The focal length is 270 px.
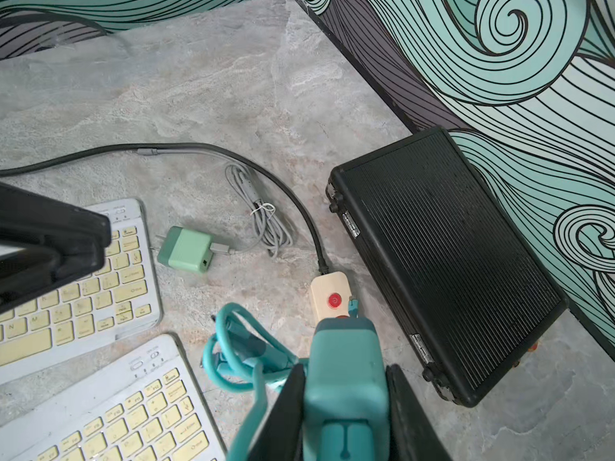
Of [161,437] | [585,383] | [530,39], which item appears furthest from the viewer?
[585,383]

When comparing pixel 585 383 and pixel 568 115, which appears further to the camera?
pixel 585 383

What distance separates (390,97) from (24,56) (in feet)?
1.80

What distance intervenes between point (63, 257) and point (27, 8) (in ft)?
1.62

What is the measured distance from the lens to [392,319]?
341 millimetres

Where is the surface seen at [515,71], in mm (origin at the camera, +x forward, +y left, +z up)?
(326, -281, 200)

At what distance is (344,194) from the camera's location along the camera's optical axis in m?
0.33

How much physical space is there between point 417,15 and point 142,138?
1.438ft

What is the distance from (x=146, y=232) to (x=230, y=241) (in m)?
0.09

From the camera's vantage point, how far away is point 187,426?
279mm

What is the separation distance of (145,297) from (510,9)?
53.5 cm

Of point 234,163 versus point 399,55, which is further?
point 399,55

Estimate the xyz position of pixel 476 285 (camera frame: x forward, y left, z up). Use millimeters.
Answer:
(305, -207, -63)

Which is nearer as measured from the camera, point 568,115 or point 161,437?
point 161,437

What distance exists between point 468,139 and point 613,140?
178 millimetres

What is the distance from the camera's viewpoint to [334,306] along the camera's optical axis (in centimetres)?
30.9

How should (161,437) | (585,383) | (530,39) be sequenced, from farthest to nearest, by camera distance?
(585,383) → (530,39) → (161,437)

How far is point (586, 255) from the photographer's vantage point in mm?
355

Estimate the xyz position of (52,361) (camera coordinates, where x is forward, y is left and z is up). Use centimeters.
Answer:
(28.8, 23.8, -11.5)

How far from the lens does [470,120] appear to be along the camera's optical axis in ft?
1.33

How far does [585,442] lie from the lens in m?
0.31

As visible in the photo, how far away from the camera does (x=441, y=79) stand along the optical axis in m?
0.41

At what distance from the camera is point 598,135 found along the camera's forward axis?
0.28 m
